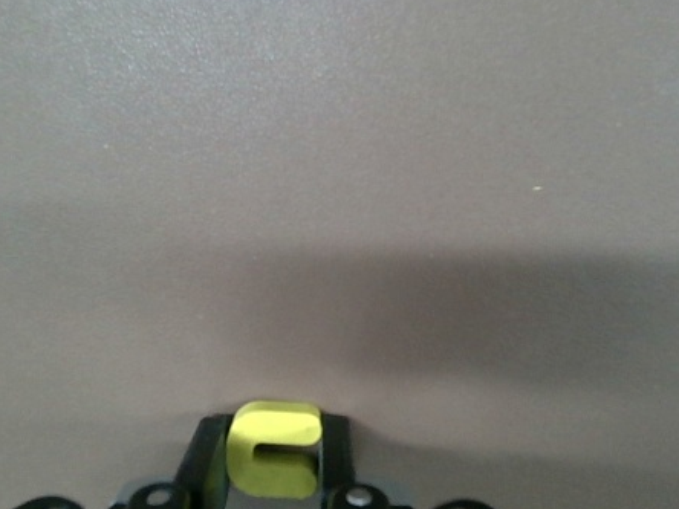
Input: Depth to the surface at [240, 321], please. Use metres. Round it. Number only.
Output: 0.16
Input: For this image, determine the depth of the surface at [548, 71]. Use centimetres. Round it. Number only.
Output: 14
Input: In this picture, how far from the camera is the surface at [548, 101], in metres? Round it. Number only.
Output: 0.14
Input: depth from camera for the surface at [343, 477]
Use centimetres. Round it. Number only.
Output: 13
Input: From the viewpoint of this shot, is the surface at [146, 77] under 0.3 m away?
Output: yes
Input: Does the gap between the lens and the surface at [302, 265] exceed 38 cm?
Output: no
